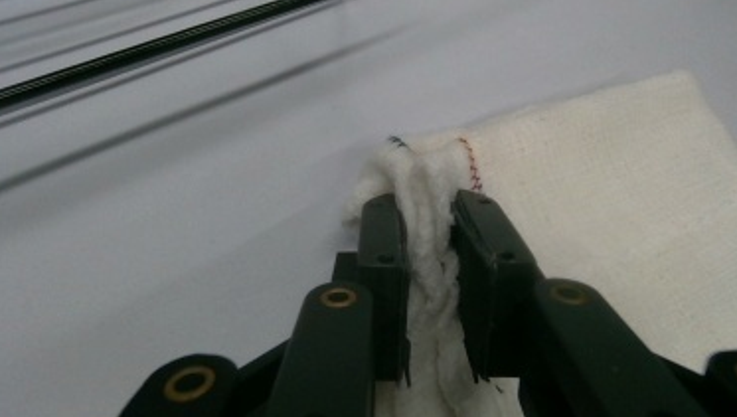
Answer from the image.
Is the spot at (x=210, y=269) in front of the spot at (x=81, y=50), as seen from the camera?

Yes

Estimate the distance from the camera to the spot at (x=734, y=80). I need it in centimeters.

About 17.1 cm

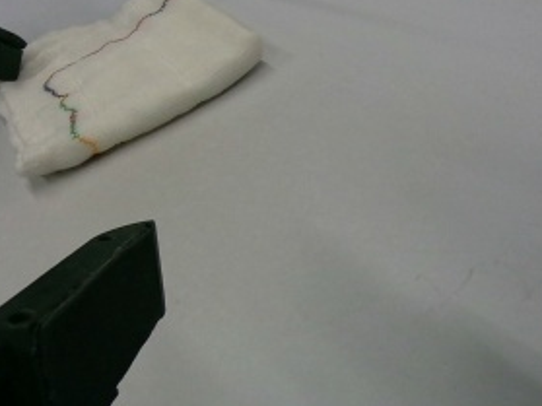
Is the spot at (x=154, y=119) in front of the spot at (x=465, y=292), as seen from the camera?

No

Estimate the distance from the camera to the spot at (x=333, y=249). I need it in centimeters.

About 15.7 cm

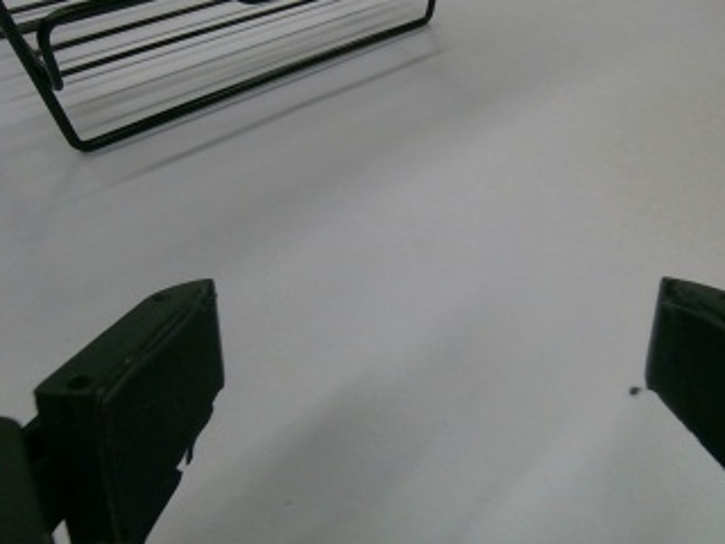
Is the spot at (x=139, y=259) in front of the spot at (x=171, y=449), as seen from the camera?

No

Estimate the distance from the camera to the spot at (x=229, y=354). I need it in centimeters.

About 15.0 cm

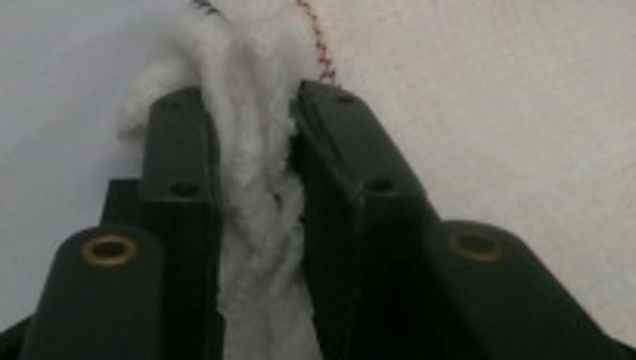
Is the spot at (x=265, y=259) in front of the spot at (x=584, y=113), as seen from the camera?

Yes

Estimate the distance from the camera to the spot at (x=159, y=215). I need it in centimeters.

About 7.1 cm

